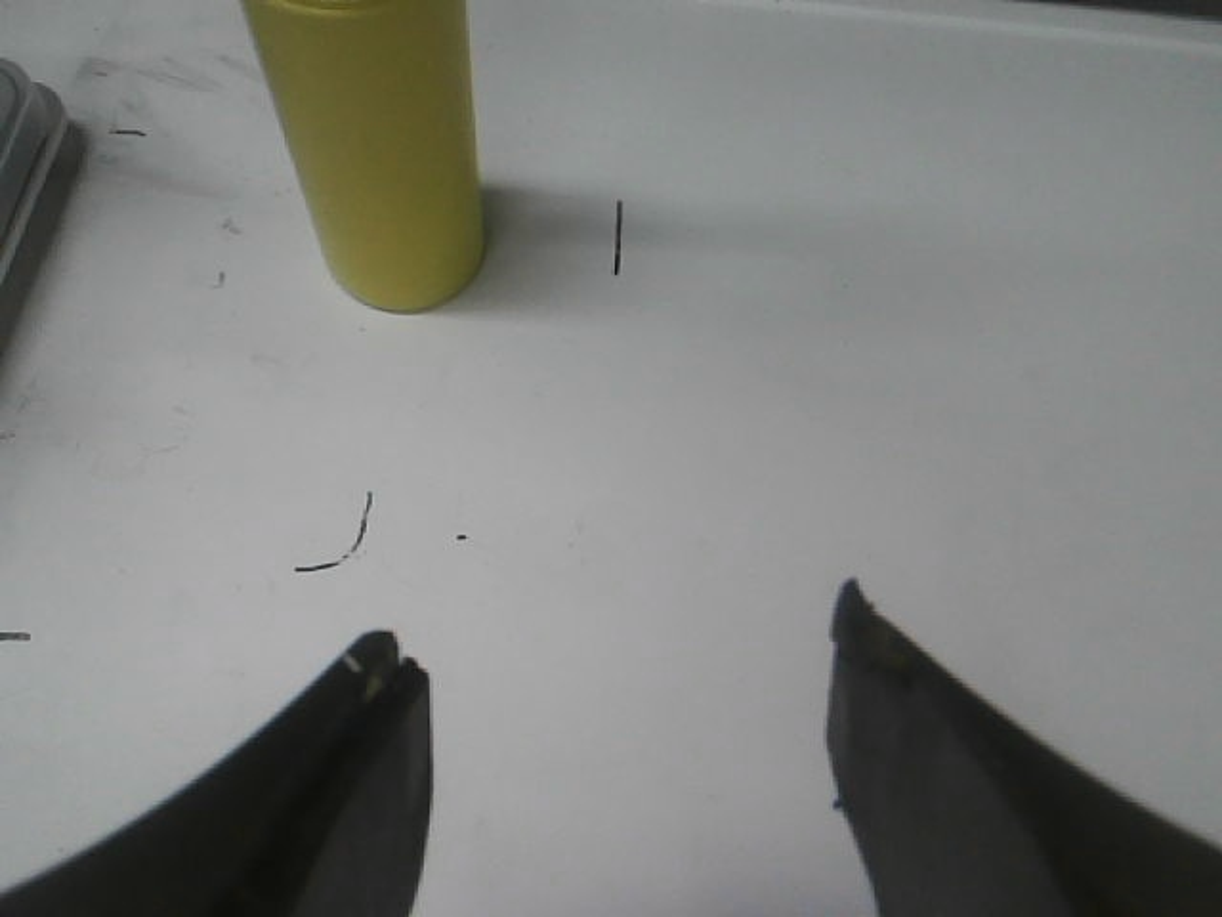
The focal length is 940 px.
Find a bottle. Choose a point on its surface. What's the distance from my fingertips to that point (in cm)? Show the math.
Where the fingertips would meet: at (629, 694), depth ~ 11.7 cm
Bottle: at (367, 75), depth ~ 26.5 cm
Forward = object depth - fingertip depth = 26.5 - 11.7 = 14.8 cm
Right of the fingertips ~ -6.9 cm
Down from the fingertips ~ -13.3 cm
Straight-line distance = sqrt(forward**2 + right**2 + down**2) = sqrt(14.8**2 + (-6.9)**2 + (-13.3)**2) = 21.1 cm
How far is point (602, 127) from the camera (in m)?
0.420
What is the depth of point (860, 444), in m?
0.359
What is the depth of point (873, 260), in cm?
39.9
